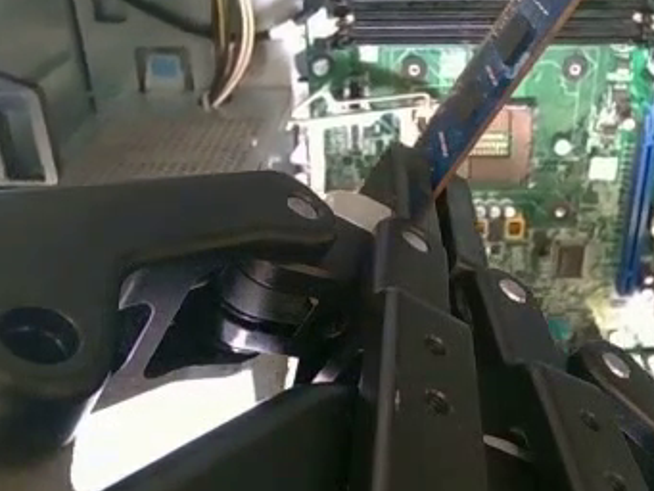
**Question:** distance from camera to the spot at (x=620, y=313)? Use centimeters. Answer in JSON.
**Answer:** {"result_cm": 40.7}

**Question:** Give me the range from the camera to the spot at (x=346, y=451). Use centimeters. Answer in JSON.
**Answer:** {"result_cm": 8.1}

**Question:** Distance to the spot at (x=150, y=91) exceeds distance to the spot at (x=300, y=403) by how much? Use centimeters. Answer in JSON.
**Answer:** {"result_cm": 28.9}

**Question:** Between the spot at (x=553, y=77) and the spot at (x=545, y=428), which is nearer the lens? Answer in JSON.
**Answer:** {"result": "spot at (x=545, y=428)"}

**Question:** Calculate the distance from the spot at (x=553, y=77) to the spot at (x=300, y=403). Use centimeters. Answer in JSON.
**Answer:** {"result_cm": 29.8}

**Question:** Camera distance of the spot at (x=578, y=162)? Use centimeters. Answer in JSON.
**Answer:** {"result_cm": 36.5}

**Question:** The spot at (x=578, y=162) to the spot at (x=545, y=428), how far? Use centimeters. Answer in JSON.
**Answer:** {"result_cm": 30.2}

